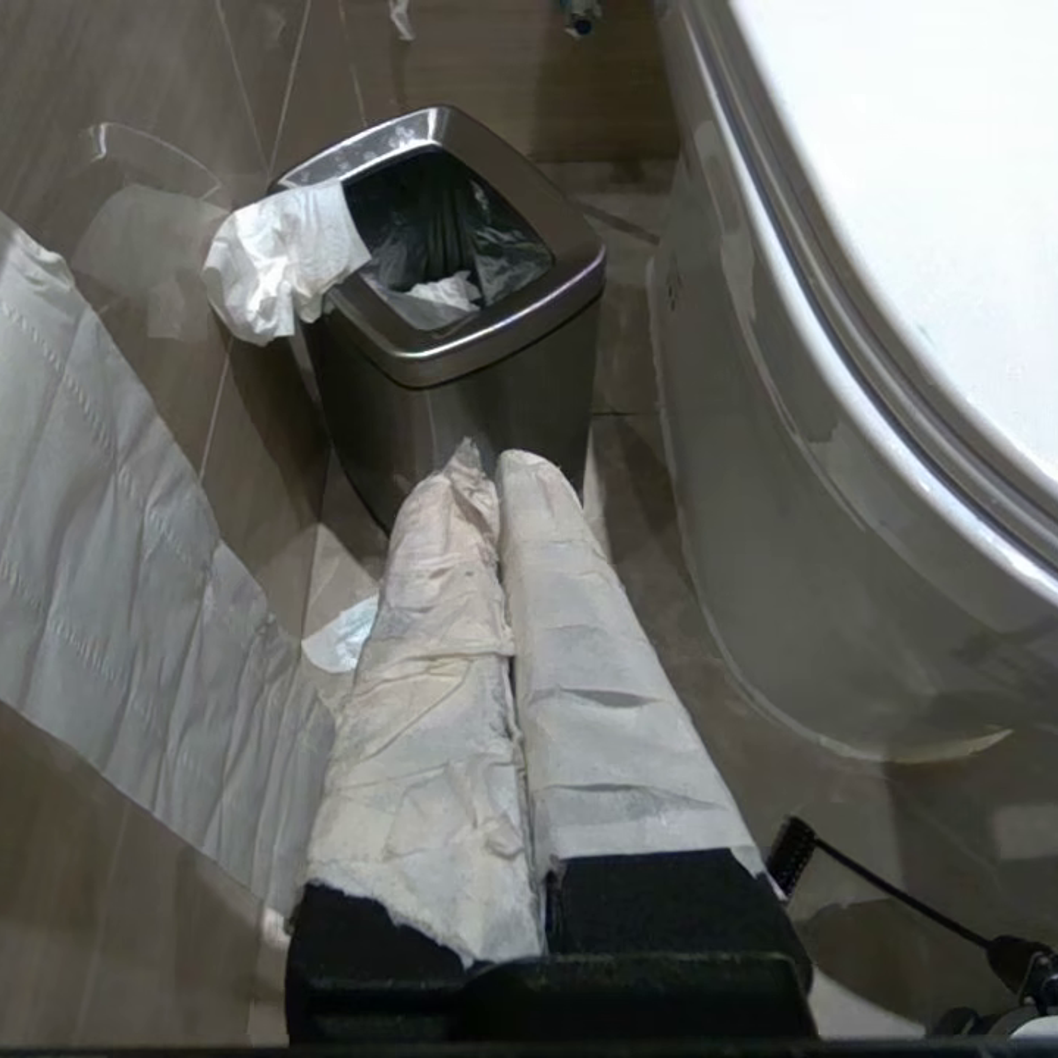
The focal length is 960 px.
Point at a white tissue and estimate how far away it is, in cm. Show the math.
Location: (287, 252)
Opposite edges: (208, 295), (357, 233)
Apparent size = √((357 − 208)² + (295 − 233)²) = 161 px
Real size ≈ 10.4 cm
Distance from the camera = focal length × real size ÷ apparent size = 960 × 10.4 ÷ 161 = 62.0 cm
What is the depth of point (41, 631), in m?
0.227
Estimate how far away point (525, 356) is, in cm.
62.1
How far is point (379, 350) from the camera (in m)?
0.605
